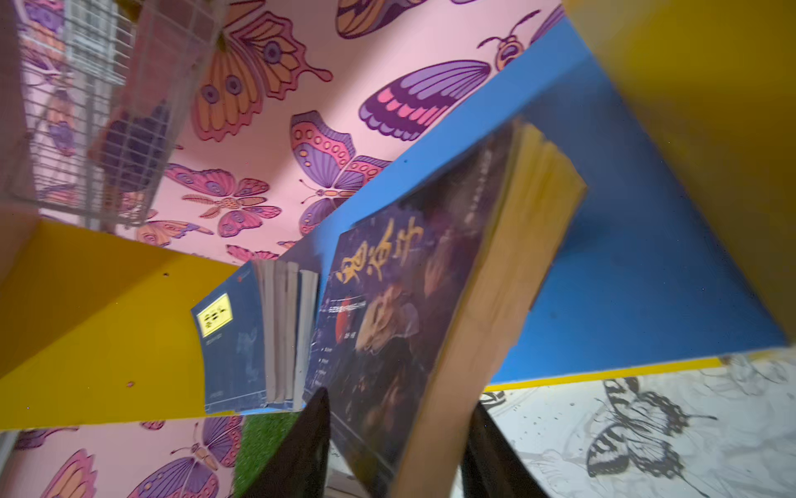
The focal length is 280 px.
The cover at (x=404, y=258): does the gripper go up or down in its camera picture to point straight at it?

Up

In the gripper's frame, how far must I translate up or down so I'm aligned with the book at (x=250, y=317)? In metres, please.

0.106m down

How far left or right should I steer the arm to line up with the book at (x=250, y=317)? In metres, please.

0.141m left

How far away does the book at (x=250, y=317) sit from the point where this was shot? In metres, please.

0.288m

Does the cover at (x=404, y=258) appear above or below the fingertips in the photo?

Above

